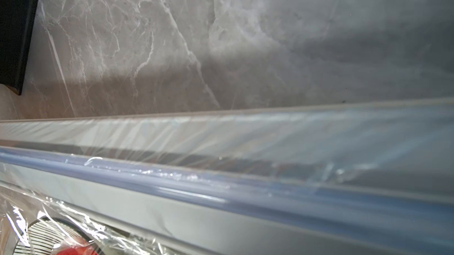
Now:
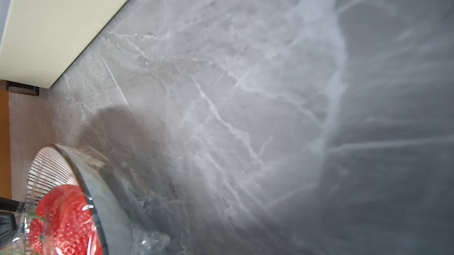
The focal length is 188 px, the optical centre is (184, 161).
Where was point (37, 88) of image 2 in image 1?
[20, 87]
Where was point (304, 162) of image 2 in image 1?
out of view
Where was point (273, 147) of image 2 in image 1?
out of view
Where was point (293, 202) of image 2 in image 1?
out of view
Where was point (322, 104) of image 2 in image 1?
out of view
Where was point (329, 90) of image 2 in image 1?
out of view
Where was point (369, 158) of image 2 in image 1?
out of view
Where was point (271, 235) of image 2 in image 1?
out of view
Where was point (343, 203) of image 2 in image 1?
out of view
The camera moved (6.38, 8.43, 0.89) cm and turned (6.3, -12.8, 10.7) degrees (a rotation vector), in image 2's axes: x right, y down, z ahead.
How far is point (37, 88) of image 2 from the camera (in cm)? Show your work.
Same point in image 1: (20, 87)
Lens distortion: small, but non-square pixels can throw off triangulation
Depth by eye ≈ 30.8 cm
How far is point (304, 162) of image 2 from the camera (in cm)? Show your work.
Same point in image 1: out of view, so can't triangulate
Depth by eye ≈ 6.6 cm
